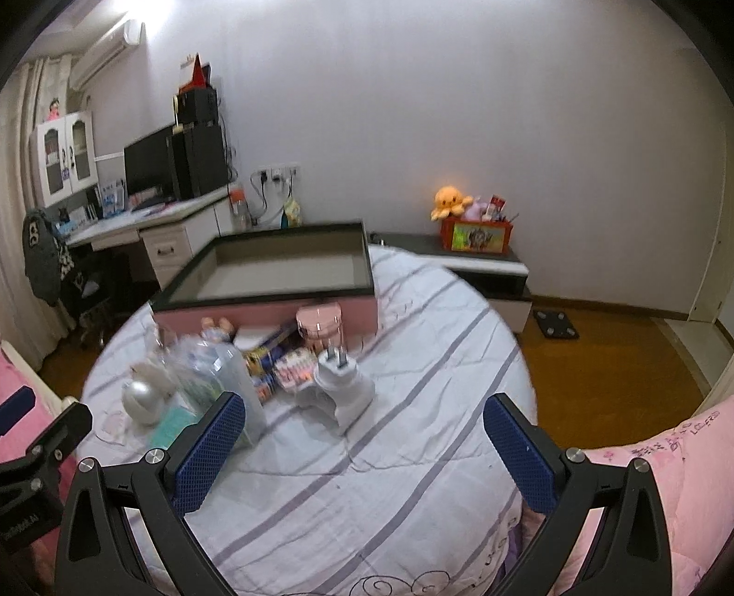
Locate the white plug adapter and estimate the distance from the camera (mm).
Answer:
(342, 384), 208 mm

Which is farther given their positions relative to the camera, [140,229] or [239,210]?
[239,210]

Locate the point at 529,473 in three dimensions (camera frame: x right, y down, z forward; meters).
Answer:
(0.050, 0.052, 0.064)

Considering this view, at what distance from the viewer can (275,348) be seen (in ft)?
0.820

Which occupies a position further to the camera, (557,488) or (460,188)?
(460,188)

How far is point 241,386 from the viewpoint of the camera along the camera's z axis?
180 millimetres

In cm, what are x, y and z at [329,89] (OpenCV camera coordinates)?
(-18.0, -103.1, 112.4)

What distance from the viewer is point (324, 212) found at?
4.841ft

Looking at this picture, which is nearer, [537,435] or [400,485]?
[537,435]

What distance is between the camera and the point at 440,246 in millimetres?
1332

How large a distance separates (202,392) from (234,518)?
95mm

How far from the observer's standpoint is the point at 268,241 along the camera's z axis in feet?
1.601

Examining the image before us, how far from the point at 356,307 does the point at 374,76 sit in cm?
132.9

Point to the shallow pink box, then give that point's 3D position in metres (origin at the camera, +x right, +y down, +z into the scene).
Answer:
(279, 294), at (-0.090, -0.004, 0.287)

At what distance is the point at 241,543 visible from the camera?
0.123 metres

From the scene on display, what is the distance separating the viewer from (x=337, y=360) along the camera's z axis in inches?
8.43

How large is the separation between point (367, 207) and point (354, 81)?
680 mm

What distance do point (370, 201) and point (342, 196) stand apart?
144 millimetres

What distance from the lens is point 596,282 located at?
1.462 meters
